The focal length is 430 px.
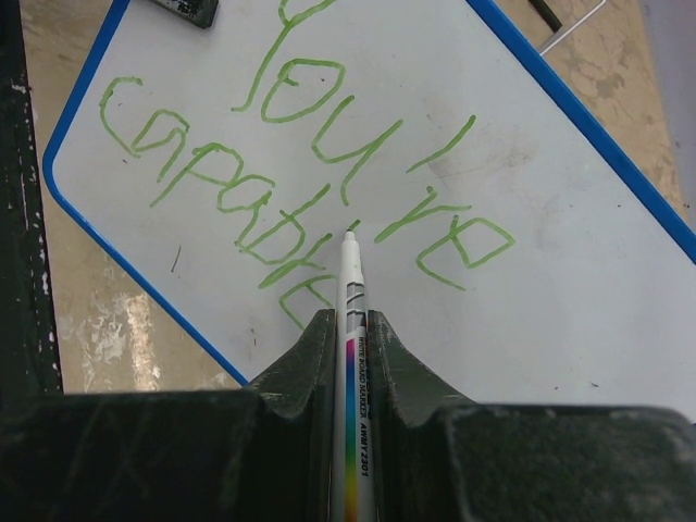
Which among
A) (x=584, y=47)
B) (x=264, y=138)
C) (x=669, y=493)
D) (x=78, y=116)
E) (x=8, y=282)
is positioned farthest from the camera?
(x=584, y=47)

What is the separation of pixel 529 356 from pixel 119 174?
0.194 meters

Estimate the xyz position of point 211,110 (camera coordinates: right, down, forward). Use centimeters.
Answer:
(-5.7, -6.2, 16.8)

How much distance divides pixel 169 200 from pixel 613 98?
0.557 m

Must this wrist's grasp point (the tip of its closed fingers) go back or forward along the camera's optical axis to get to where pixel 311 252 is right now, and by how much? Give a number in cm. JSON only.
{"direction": "forward", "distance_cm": 2.9}

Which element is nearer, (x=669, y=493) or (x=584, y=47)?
(x=669, y=493)

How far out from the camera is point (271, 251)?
0.184m

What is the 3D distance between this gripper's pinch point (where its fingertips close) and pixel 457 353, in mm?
52

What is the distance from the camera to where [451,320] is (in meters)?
0.171

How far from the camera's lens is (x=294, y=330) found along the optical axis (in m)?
0.195

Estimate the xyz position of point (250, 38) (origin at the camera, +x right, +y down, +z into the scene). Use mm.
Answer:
(-38, -83, 154)

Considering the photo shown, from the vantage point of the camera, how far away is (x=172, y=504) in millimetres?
29

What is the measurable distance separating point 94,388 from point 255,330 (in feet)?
0.775

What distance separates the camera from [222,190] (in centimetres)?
18.0

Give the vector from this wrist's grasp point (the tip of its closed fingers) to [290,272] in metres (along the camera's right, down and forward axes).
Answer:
(-0.027, -0.016, 0.035)

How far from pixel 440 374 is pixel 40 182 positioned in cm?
36.7

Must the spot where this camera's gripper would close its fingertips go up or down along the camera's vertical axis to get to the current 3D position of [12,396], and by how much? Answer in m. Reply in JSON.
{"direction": "down", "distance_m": 0.083}

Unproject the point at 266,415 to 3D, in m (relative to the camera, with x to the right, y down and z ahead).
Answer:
(-0.007, 0.012, 0.036)

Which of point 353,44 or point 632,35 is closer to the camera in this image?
point 353,44

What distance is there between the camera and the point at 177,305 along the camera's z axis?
21.2 centimetres

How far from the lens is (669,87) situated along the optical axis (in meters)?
0.551

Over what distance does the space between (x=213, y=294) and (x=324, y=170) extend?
8.4 cm

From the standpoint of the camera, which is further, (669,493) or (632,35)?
(632,35)

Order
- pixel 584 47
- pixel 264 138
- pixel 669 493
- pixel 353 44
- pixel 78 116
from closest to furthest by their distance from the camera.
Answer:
pixel 669 493 → pixel 353 44 → pixel 264 138 → pixel 78 116 → pixel 584 47

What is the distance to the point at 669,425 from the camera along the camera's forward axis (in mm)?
33

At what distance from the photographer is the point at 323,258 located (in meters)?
0.178

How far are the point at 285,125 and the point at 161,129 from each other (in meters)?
0.057
